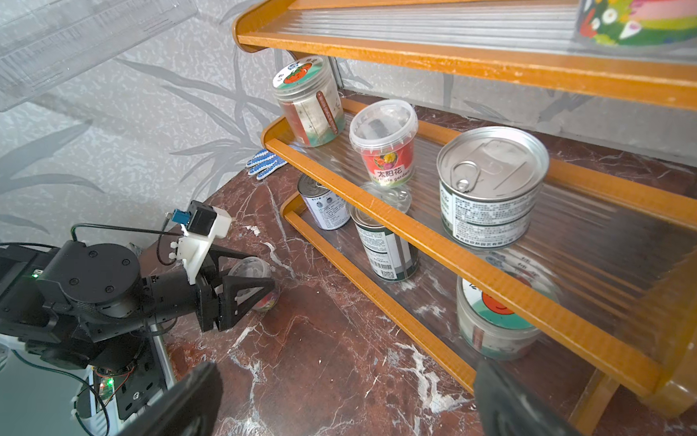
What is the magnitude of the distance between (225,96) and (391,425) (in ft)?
2.448

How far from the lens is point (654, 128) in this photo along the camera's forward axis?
16.23 inches

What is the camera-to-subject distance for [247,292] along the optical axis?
383 millimetres

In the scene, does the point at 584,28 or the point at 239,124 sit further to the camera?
the point at 239,124

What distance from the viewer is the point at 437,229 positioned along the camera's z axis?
0.260 meters

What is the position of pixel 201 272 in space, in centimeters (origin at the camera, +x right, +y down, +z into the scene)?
(-19.2, 6.6, 35.1)

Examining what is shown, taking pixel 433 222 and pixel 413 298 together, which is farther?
pixel 413 298

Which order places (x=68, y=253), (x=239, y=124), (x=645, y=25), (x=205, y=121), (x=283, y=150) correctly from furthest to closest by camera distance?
(x=239, y=124)
(x=205, y=121)
(x=283, y=150)
(x=68, y=253)
(x=645, y=25)

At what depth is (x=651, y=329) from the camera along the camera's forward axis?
6.65 inches

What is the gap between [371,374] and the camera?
1.121ft

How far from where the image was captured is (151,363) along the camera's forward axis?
436 millimetres

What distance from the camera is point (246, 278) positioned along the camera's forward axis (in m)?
0.364

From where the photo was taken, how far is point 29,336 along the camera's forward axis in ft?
0.904

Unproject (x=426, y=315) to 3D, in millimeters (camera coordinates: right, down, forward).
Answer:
(104, 121, 362)

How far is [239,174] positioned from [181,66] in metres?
0.256

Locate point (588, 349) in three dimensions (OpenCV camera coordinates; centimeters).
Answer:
(14.9, 7.6, 16.8)

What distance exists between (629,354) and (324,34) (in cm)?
33.1

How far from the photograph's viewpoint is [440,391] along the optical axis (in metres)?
0.310

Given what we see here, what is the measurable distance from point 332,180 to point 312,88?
0.371 feet

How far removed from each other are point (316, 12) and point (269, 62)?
46.8 centimetres

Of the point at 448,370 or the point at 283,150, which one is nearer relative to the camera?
the point at 448,370

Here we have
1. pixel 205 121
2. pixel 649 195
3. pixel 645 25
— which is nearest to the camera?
pixel 645 25

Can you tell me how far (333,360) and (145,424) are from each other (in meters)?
0.329
